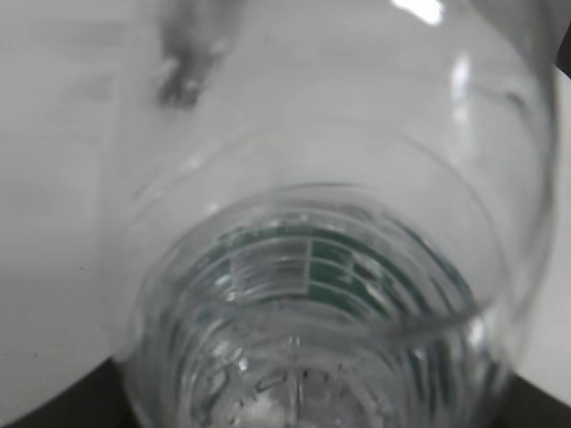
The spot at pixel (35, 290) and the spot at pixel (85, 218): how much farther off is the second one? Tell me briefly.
The gap is 3.4 cm.
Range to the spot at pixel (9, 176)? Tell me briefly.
24.3 cm.
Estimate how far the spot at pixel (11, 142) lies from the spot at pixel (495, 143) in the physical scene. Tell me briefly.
It's about 30.8 cm.
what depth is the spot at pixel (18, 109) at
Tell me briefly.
Close to 29.4 cm.
